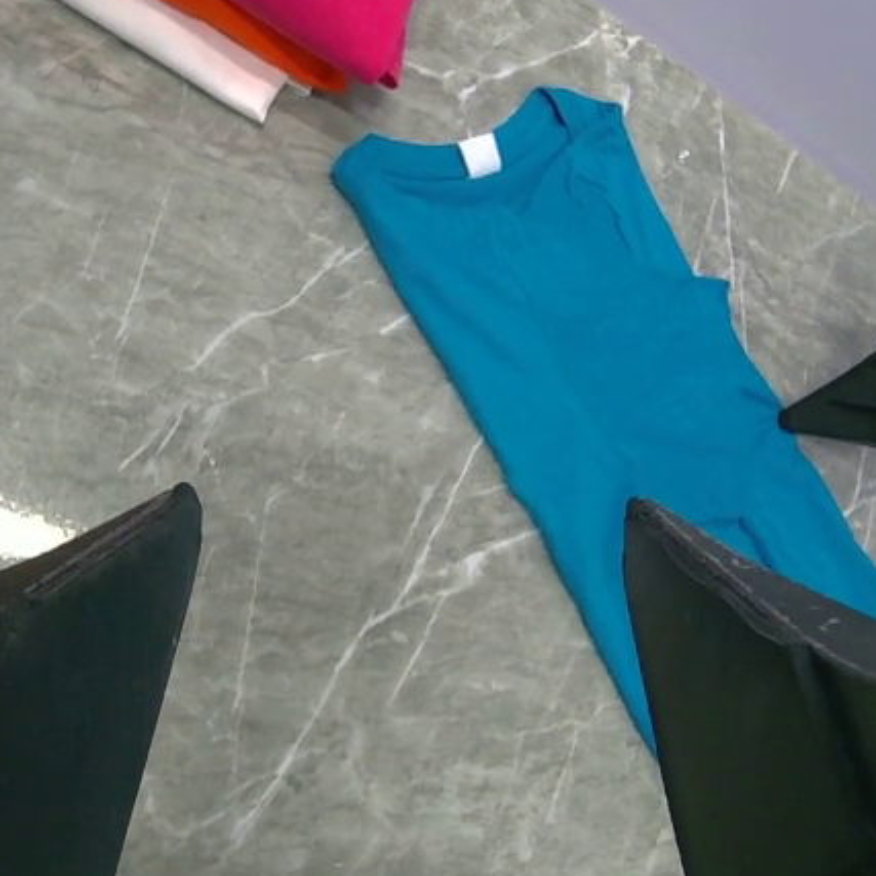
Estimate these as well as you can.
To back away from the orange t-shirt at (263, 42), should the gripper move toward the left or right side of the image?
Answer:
right
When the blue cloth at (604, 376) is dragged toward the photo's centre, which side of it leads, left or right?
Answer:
left
